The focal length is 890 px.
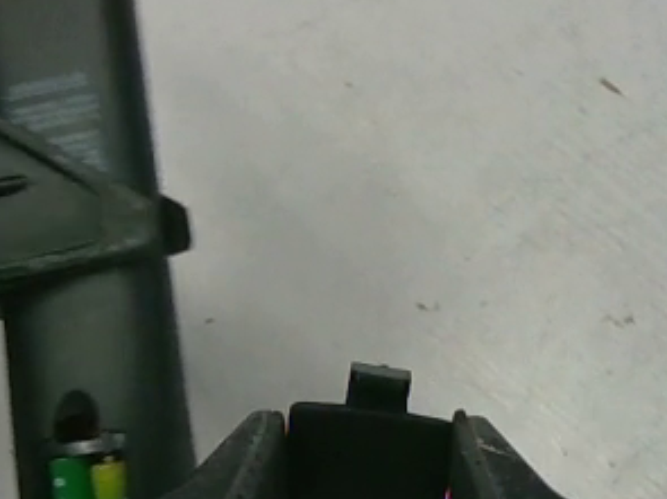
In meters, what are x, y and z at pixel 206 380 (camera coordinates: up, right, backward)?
(-0.058, -0.055, -0.392)

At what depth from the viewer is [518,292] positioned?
1.208 feet

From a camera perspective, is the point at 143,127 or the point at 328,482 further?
the point at 143,127

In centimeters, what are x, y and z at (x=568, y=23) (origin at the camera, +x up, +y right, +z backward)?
(10.6, 11.1, -42.3)

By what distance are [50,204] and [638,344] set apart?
22.7 centimetres

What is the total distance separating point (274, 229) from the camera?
418 mm

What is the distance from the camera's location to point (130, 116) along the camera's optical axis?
24.1 centimetres

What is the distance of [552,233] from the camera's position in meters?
0.376

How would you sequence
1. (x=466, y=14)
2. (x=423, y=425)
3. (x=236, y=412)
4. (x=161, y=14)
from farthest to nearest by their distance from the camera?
(x=161, y=14)
(x=466, y=14)
(x=236, y=412)
(x=423, y=425)

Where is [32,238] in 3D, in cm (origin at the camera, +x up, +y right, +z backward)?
(0.3, -7.6, -23.1)

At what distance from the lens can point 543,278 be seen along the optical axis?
36.8cm

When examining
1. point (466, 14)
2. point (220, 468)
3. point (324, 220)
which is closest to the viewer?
point (220, 468)

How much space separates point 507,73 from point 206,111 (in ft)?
0.496

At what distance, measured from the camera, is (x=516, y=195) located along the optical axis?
38.9cm

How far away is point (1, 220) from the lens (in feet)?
0.764

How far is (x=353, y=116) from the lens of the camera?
1.425 ft

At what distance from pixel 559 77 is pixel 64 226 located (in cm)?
25.9

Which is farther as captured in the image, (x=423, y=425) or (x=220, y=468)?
(x=423, y=425)

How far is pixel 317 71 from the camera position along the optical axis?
453mm

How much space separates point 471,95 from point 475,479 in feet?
1.064

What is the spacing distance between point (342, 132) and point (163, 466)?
0.786 feet

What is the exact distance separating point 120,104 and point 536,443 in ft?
0.658
